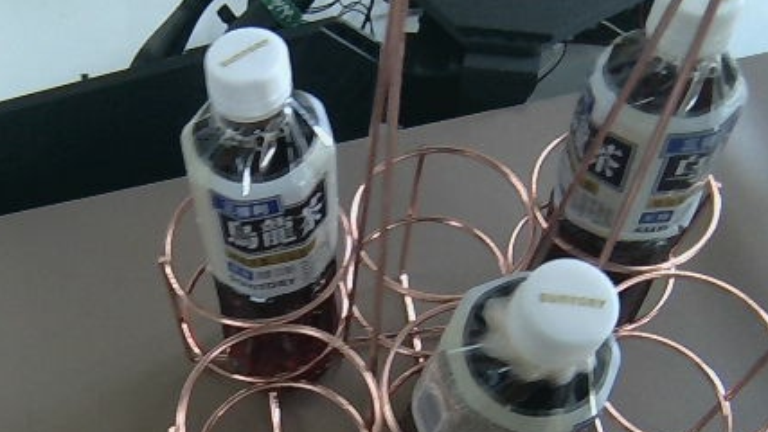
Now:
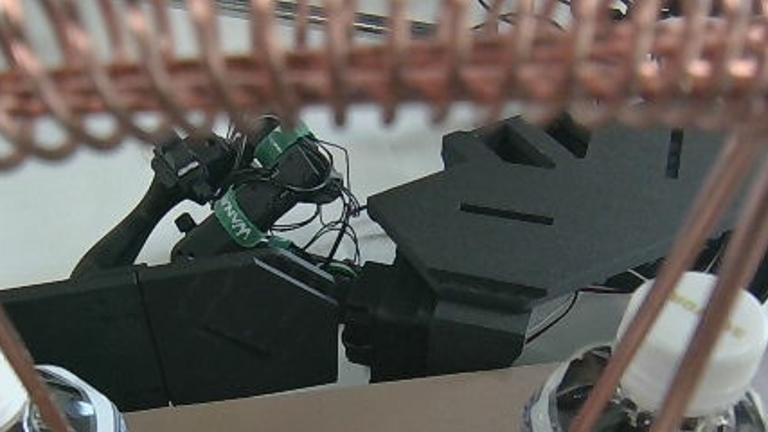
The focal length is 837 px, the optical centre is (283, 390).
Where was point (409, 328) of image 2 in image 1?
[441, 80]
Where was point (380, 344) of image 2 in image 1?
[414, 99]
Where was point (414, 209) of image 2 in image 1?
out of view
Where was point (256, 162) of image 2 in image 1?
out of view
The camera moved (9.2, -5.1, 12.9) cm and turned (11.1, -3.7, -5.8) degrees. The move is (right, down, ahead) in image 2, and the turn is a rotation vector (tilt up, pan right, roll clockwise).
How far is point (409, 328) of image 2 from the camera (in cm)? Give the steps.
Match in image 1: (441, 80)
Lens distortion: small
Corrected for the turn = (441, 80) rotated by (-11.1, 3.7, 5.8) degrees = (510, 270)
Parallax in x = 510 - 409 = 101 px
Pixels from centre = 510 - 283 = 227 px
Depth = (focal length * move right - pixels from centre * move ahead) / parallax = (837 * 9.2 - 227 * 12.9) / 101 = (7700.4 - 2928.3) / 101 = 4772.1 / 101 = 47.2 cm
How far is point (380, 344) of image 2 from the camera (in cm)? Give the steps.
Match in image 1: (414, 99)
Lens distortion: small
Corrected for the turn = (414, 99) rotated by (-11.1, 3.7, 5.8) degrees = (483, 285)
Parallax in x = 483 - 380 = 103 px
Pixels from centre = 483 - 283 = 200 px
Depth = (focal length * move right - pixels from centre * move ahead) / parallax = (837 * 9.2 - 200 * 12.9) / 103 = (7700.4 - 2580) / 103 = 5120.4 / 103 = 49.7 cm
